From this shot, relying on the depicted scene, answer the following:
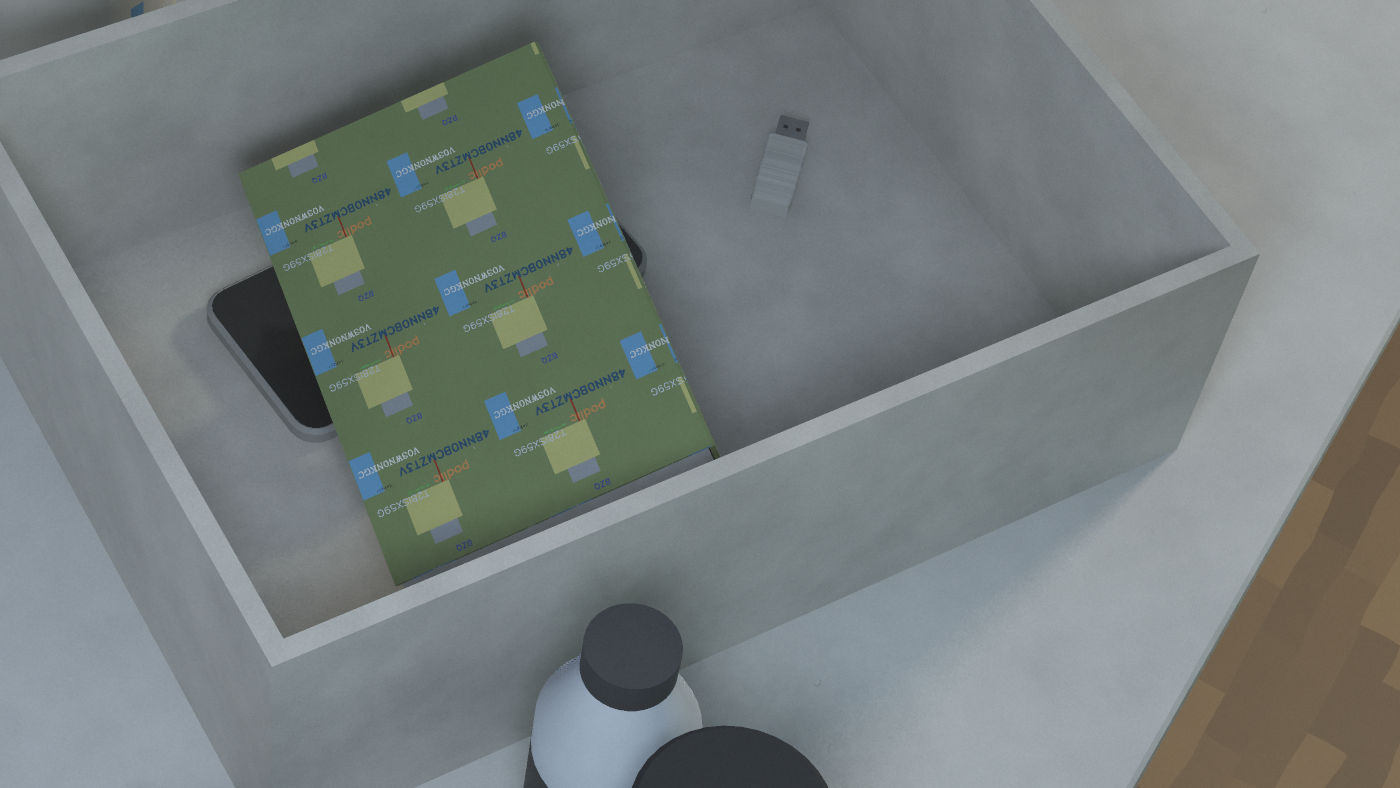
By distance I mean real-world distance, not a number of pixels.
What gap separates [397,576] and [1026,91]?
312 mm

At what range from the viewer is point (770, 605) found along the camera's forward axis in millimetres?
1078

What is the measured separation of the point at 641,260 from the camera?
1.173 meters

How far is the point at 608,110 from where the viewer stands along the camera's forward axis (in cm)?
122.7

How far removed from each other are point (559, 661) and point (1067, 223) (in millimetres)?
279

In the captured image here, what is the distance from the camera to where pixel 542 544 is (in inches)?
37.82

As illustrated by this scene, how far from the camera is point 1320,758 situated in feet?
6.694

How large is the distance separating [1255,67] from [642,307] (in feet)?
1.202

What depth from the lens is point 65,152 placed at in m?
1.095

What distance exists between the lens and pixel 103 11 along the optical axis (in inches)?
44.74

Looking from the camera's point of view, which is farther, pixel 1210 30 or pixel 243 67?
pixel 1210 30

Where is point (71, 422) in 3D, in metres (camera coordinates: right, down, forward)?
(-0.217, 0.010, 1.055)

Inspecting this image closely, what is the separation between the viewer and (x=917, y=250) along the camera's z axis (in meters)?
1.203

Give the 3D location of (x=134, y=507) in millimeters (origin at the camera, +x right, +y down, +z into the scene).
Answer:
(-188, 38, 1014)

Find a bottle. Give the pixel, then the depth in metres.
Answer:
(611, 703), 0.910 metres

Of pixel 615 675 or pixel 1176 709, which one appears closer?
pixel 615 675

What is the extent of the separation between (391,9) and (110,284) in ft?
0.487

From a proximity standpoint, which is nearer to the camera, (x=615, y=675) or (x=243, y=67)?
(x=615, y=675)
